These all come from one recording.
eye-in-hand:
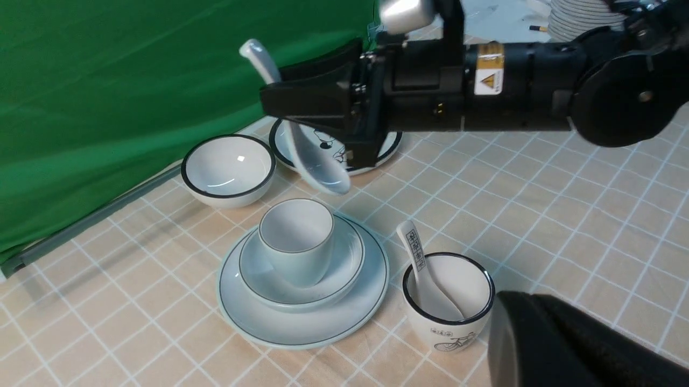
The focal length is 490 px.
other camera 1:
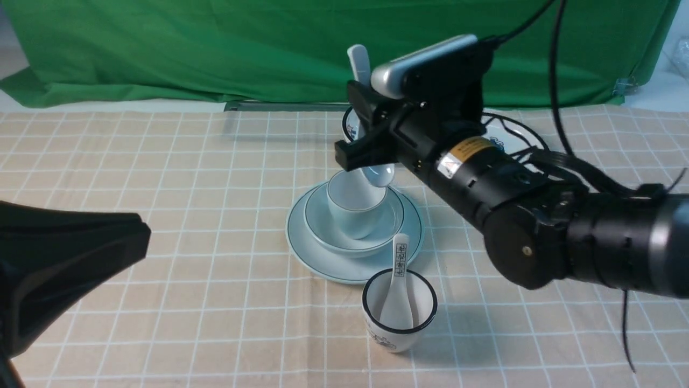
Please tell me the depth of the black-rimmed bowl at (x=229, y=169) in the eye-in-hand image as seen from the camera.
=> About 62.5 cm
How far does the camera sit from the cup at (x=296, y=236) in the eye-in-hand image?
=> About 48.7 cm
